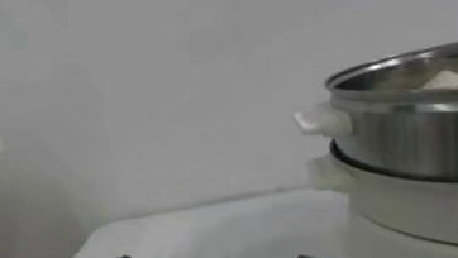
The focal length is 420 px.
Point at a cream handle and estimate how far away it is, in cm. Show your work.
Position in the image: (323, 120)
Edges: (295, 120), (351, 120)
Size in the image = 351 - 295 = 56 px
Physical size ≈ 5.6 cm
Depth = focal length · physical size / size in the image = 420 · 5.6 / 56 = 42.0 cm
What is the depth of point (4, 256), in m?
0.854
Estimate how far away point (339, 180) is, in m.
0.412
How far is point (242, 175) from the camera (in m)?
0.764
